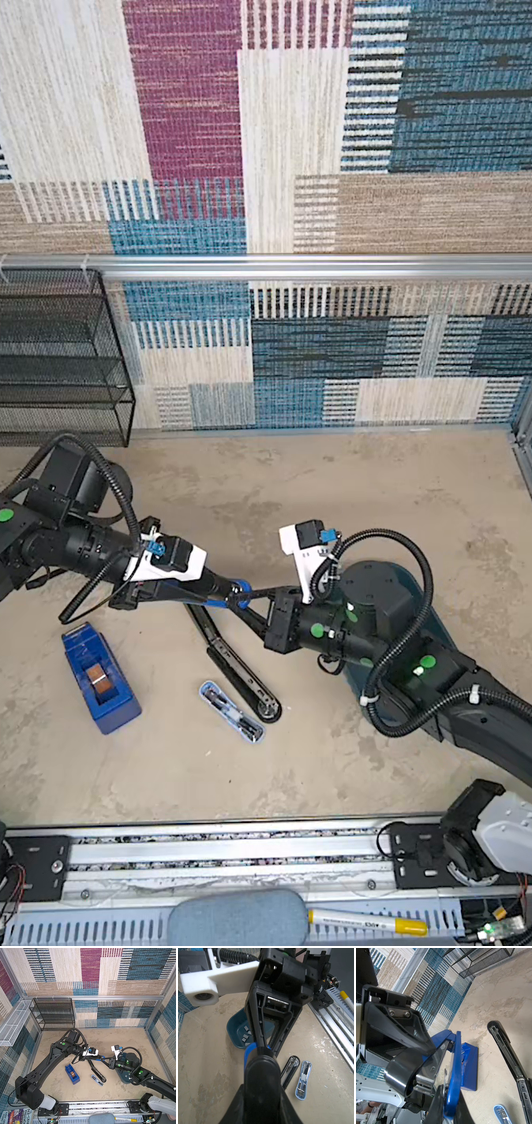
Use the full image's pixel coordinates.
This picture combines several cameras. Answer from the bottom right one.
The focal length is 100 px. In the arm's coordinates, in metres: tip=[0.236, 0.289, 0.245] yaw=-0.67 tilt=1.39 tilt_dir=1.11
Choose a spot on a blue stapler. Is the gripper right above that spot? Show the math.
Blue stapler: at (454, 1063)
Spot straight below the gripper: (447, 1091)
Gap right in the picture ≈ 0.020 m
Gap up in the picture ≈ 0.016 m
Picture right, in the arm's axes = (cos(yaw), sin(yaw)) = (cos(-0.67), sin(-0.67)) = (0.784, -0.621)
Picture up, in the arm's axes = (-sin(yaw), cos(yaw)) = (0.621, 0.784)
Move = gap right * picture right + gap up * picture up = 0.020 * (0.784, -0.621) + 0.016 * (0.621, 0.784) = (0.026, 0.000) m
Goal = tip + move = (0.236, 0.289) + (0.026, 0.000) = (0.262, 0.289) m
Length of the move = sqrt(0.026^2 + 0.000^2) = 0.026 m
Lined up (within 0.02 m)? 0.026 >= 0.02, so no
